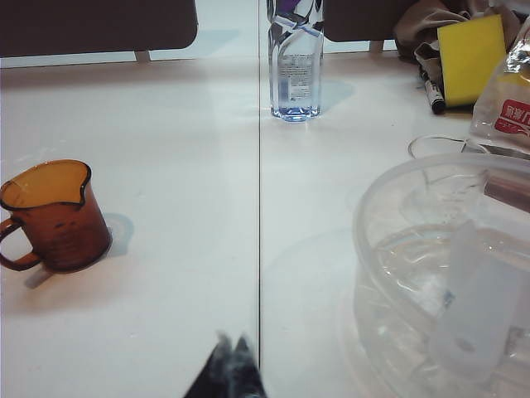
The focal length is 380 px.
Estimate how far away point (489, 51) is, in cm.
43.2
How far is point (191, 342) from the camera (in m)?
0.225
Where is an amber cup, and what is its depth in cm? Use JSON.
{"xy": [52, 217], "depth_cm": 24.3}
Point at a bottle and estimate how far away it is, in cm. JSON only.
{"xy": [296, 58], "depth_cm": 40.8}
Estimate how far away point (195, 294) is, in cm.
25.4
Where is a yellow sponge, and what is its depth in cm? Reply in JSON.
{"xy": [471, 46], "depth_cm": 44.2}
